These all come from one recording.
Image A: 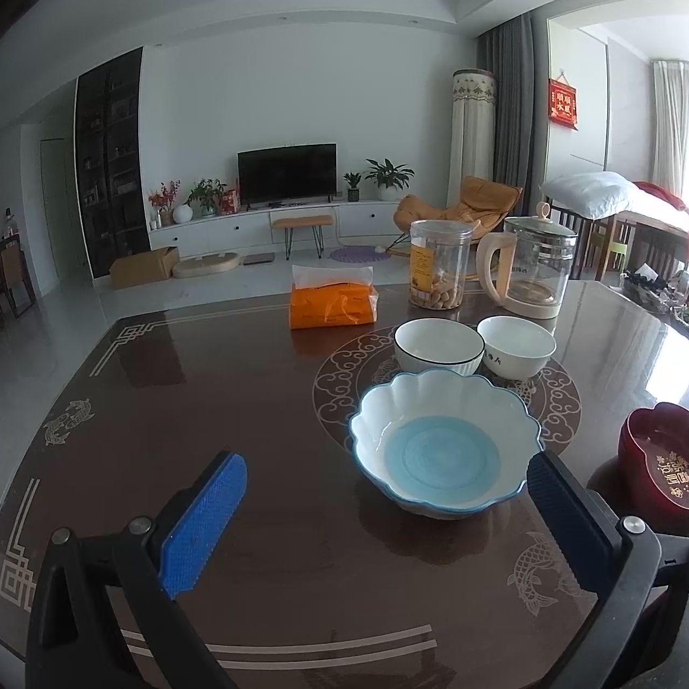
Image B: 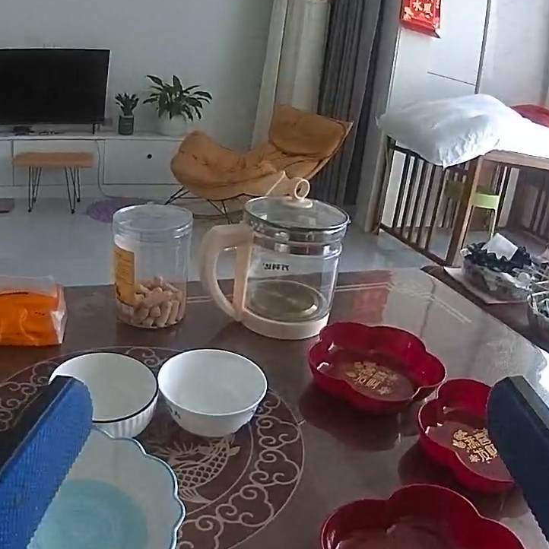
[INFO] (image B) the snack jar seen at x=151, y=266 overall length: 182 mm
